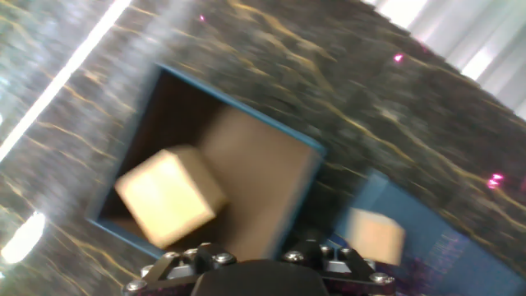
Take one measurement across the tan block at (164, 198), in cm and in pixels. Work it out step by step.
Physical span ≈ 8.1 cm
Edges: (134, 217), (208, 171)
Span in the image = √((208 - 134)² + (217 - 171)²) = 87 px
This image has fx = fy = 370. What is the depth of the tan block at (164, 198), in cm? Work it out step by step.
Depth = focal length × physical span / span in the image = 370 × 8.1 / 87 = 34.4 cm
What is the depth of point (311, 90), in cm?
35.8
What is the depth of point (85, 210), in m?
0.385
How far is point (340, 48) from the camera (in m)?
0.353
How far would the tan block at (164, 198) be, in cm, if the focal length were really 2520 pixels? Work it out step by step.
Depth = focal length × physical span / span in the image = 2520 × 8.1 / 87 = 234.6 cm
